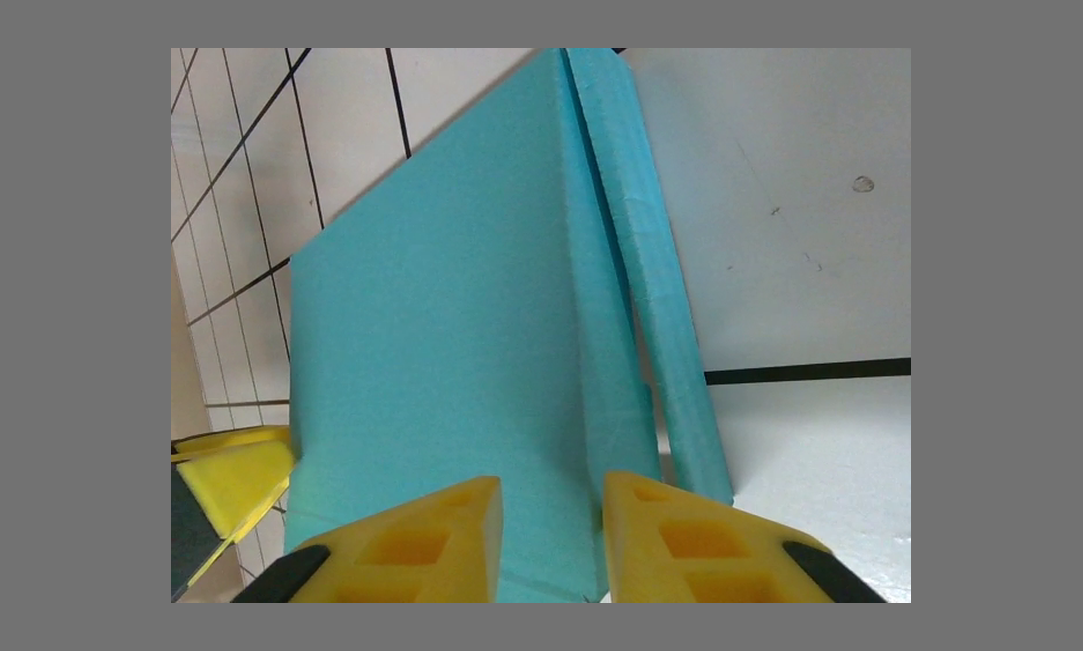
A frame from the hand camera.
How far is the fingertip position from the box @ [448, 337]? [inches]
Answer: Approx. 2.3 inches.
